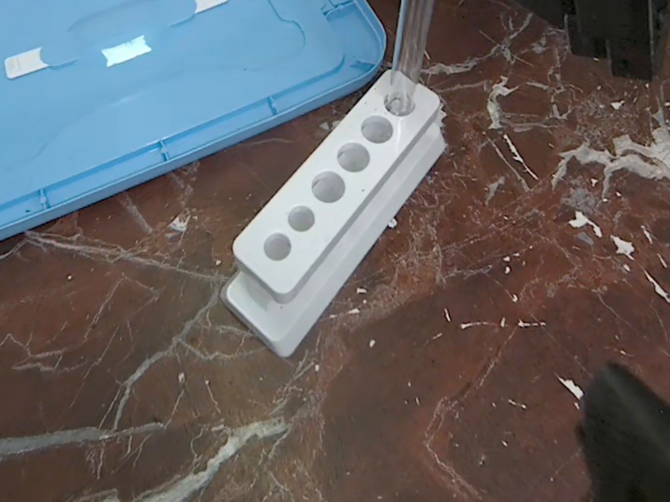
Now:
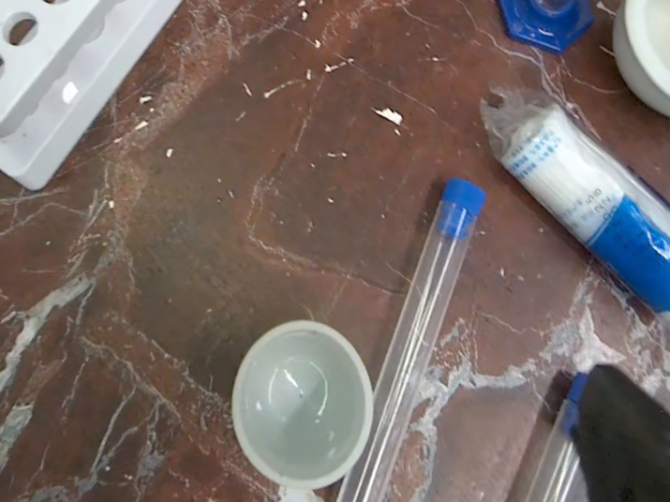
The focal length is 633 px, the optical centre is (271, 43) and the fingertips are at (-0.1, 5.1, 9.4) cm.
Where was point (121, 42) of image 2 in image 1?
[356, 240]
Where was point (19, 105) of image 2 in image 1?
[298, 283]
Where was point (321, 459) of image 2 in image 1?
out of view
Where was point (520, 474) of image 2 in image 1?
out of view
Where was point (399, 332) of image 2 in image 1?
out of view
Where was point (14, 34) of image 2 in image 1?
[297, 222]
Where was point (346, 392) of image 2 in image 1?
out of view
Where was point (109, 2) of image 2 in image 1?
[359, 210]
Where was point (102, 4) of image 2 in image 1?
[356, 211]
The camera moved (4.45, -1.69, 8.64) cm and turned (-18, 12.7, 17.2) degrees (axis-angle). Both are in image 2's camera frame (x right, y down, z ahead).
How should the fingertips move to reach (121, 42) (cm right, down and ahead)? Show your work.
Same point in image 1: (356, 240)
Lens distortion: small
With the camera's turn undone = (356, 240) rotated by (18, -12.7, -17.2) degrees = (238, 25)
Parallax in x = 238 - 121 = 117 px
Pixels from centre = 238 - 271 = -33 px
Depth = (focal length * move right - pixels from centre * move ahead) / parallax = (633 * 4.45 - (-33) * 8.64) / 117 = (2816.85 - (-285.12)) / 117 = 3101.97 / 117 = 26.5 cm
Right of the camera = (x - centre x) * depth / focal length = (121 - 271) * 26.5 / 633 = -6.3 cm
Down from the camera = (y - centre y) * depth / focal length = (42 - 43) * 26.5 / 633 = 0.0 cm
From the fingertips = (right, down, depth) - fingertips = (-6.3, 0.0, 26.5) - (-0.1, 5.1, 9.4) = (-6.2, -5.1, 17.1) cm
Between the fingers? no
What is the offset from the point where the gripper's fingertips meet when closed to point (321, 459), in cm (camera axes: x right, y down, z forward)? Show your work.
Same point in image 1: out of view, so can't triangulate
Depth: about 20.0 cm
Right of the camera: about 1.6 cm
Down from the camera: about 12.3 cm
From the fingertips = (right, down, depth) - fingertips = (1.6, 12.3, 20.0) - (-0.1, 5.1, 9.4) = (1.7, 7.2, 10.6) cm
Between the fingers? no
